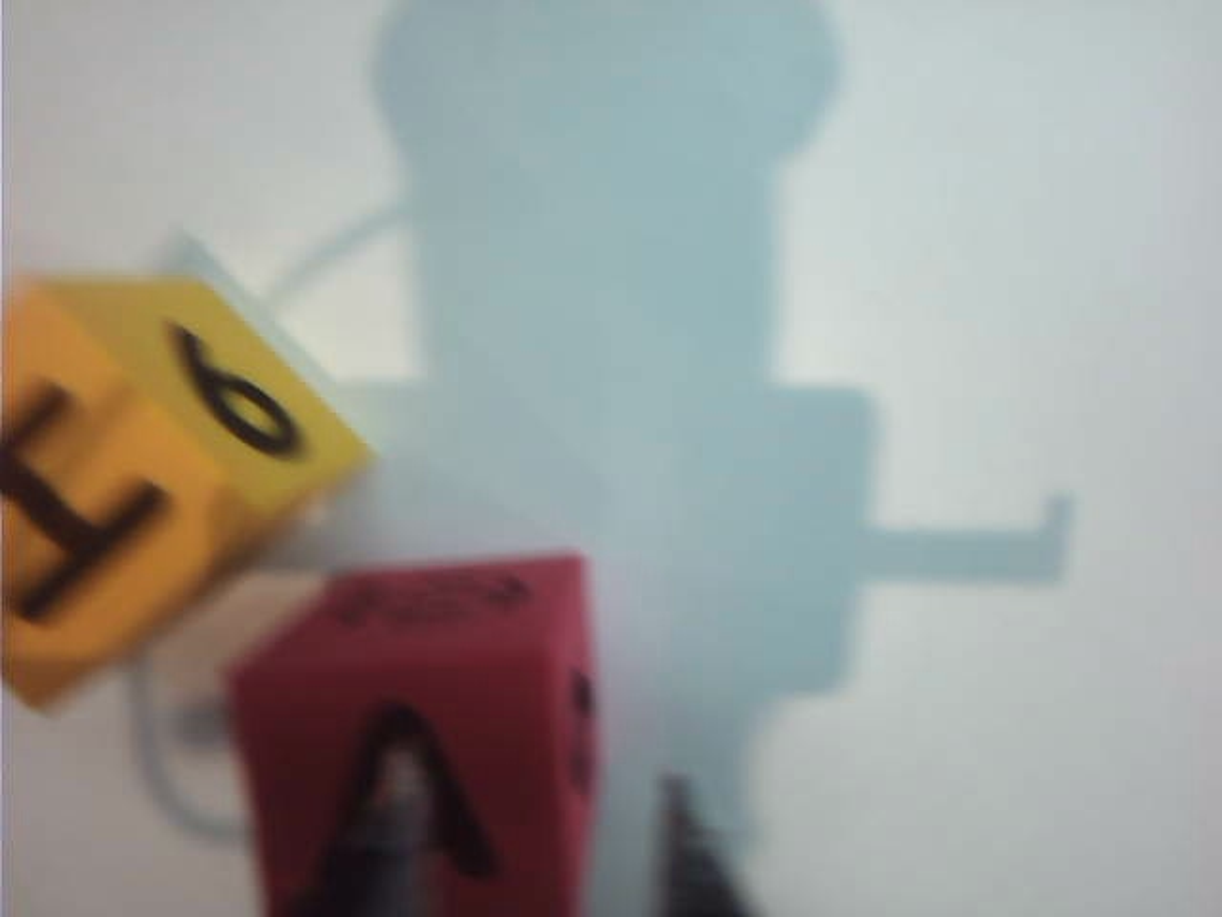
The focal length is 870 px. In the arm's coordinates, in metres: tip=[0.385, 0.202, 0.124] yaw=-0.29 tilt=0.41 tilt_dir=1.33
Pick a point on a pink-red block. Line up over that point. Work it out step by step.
Pink-red block: at (422, 709)
Spot straight below the gripper: (572, 664)
Error right in the image ≈ -0.020 m
Error up in the image ≈ -0.005 m
Image right, in the arm's axes = (cos(yaw), sin(yaw)) = (cos(-0.29), sin(-0.29)) = (0.958, -0.286)
Image up, in the arm's axes = (-sin(yaw), cos(yaw)) = (0.286, 0.958)
Move = error right × image right + error up × image up = -0.020 × (0.958, -0.286) + (-0.005) × (0.286, 0.958) = (-0.021, 0.001) m
New position = tip + move = (0.385, 0.202) + (-0.021, 0.001) = (0.364, 0.203) m
Length of the move = √((-0.021)² + 0.001²) = 0.021 m
Lined up to begin with (within 0.02 m)? 0.021 ≥ 0.02, so no
